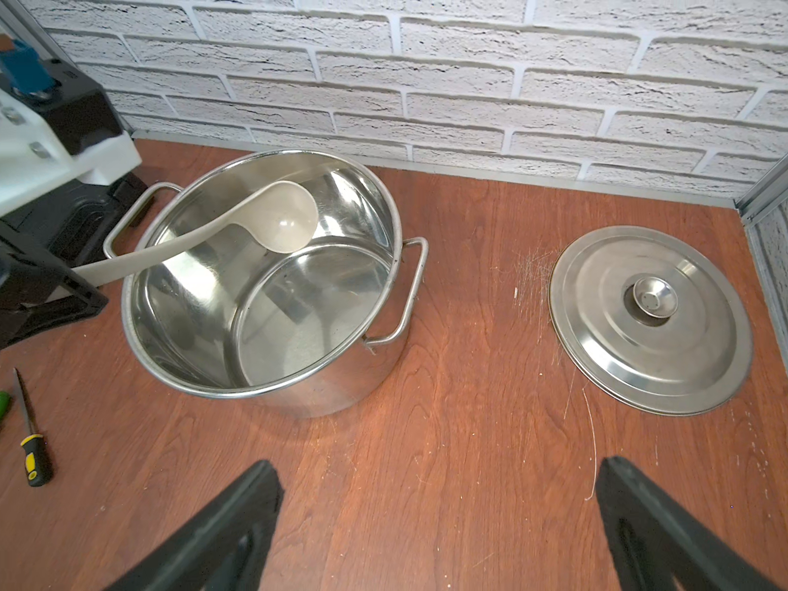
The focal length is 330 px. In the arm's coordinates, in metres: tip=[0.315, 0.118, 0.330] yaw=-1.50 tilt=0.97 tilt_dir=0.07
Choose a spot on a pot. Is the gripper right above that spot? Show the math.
Pot: at (343, 389)
Where the gripper would land: (445, 486)
Gap right in the picture ≈ -0.103 m
Gap up in the picture ≈ 0.079 m
Picture right, in the arm's axes = (cos(yaw), sin(yaw)) = (cos(-1.50), sin(-1.50)) = (0.071, -0.997)
Picture up, in the arm's axes = (-sin(yaw), cos(yaw)) = (0.997, 0.071)
Move = gap right · picture right + gap up · picture up = -0.103 · (0.071, -0.997) + 0.079 · (0.997, 0.071) = (0.071, 0.108) m
Goal = tip + move = (0.315, 0.118) + (0.071, 0.108) = (0.386, 0.226) m
Distance to move = √(0.071² + 0.108²) = 0.129 m
Lined up (within 0.02 m)? 0.129 ≥ 0.02, so no
